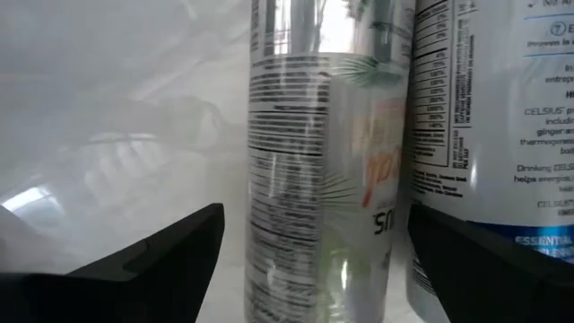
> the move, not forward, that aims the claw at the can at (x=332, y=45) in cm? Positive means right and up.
0.2, 5.9
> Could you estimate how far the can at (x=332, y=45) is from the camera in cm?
7.9
